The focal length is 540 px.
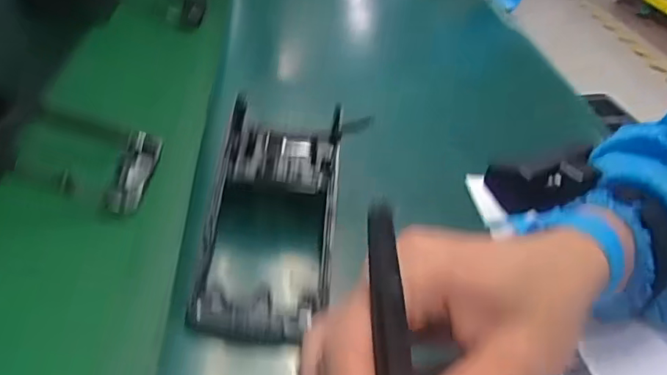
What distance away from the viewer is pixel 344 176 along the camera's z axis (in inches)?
50.33

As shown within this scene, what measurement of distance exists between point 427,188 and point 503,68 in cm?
34.9

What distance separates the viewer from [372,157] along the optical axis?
1273 mm

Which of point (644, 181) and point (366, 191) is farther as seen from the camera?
point (366, 191)

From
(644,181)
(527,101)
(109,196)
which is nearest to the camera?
(644,181)

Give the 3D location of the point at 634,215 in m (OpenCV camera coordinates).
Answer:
(0.155, 0.014, 0.273)

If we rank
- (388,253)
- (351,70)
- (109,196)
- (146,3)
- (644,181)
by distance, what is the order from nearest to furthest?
1. (388,253)
2. (644,181)
3. (109,196)
4. (146,3)
5. (351,70)

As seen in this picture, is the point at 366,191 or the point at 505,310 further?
the point at 366,191

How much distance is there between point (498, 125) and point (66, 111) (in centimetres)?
105.3

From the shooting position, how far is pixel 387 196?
52.74 inches

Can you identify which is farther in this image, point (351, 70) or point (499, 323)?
point (351, 70)

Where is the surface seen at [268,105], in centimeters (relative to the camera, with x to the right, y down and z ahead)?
(-13.9, -17.7, 115.1)

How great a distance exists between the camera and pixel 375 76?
1145 mm

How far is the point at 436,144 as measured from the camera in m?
1.279

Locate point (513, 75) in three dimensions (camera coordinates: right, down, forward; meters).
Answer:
(0.406, -0.252, 1.185)

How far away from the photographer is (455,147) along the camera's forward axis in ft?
4.231

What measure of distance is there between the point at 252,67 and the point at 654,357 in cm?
91.8

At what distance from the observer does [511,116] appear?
125.4 cm

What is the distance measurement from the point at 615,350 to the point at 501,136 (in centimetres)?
104.9

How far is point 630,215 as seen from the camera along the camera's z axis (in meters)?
0.273

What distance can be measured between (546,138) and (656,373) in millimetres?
1104

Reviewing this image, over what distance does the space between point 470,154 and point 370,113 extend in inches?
10.96

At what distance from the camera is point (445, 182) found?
1.340 metres
